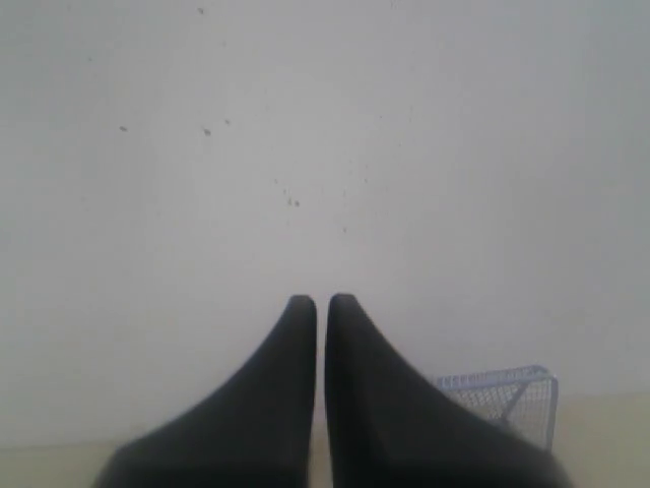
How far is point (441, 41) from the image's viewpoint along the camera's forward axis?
606mm

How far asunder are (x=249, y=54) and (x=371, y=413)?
1.872ft

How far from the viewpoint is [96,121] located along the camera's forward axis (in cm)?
57.8

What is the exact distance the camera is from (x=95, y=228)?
60.2 centimetres

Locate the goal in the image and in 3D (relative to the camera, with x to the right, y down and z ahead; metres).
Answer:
[508, 394], at (0.257, 0.241, 0.701)

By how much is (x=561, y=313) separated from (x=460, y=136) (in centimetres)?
30.2

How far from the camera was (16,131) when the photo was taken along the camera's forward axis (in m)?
0.570

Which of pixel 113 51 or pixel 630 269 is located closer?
pixel 113 51

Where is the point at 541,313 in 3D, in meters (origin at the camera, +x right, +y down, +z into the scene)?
(0.311, 0.131, 0.717)

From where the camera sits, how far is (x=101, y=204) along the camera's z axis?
59.8 centimetres

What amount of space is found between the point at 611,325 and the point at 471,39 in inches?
18.20

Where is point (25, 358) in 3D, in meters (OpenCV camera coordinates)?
(-0.365, 0.168, 0.620)

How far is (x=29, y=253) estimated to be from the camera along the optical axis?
1.962 ft

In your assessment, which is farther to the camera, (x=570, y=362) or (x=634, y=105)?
(x=570, y=362)

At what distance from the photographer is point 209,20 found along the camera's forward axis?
22.40 inches

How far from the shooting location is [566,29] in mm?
609

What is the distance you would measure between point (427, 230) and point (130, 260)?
38.0 cm

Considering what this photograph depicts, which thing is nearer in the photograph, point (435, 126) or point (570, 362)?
point (435, 126)
